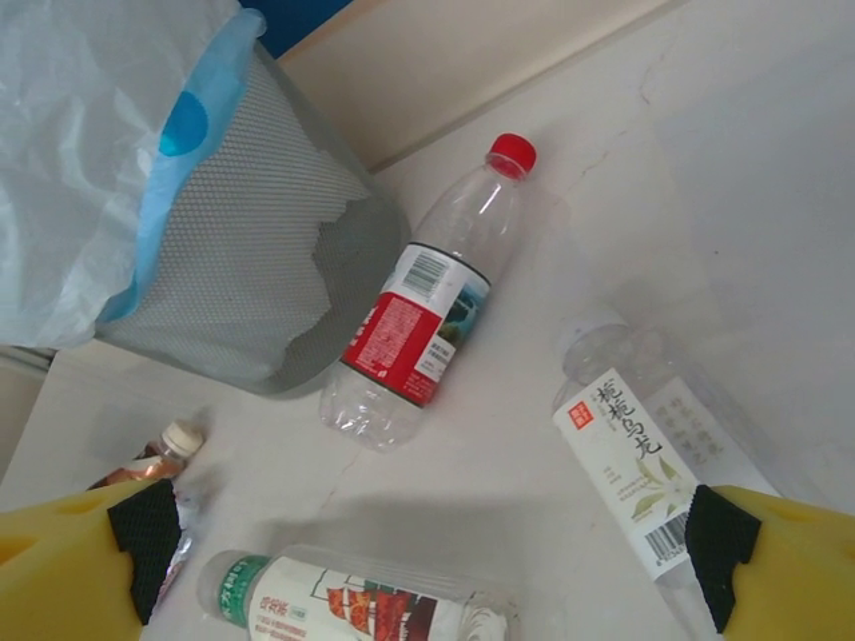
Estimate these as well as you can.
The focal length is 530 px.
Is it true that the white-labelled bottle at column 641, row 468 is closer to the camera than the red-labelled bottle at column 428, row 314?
Yes
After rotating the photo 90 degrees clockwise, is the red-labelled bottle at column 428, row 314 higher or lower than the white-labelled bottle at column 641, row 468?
Higher
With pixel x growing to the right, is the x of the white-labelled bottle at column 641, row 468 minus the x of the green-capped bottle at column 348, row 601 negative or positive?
Positive
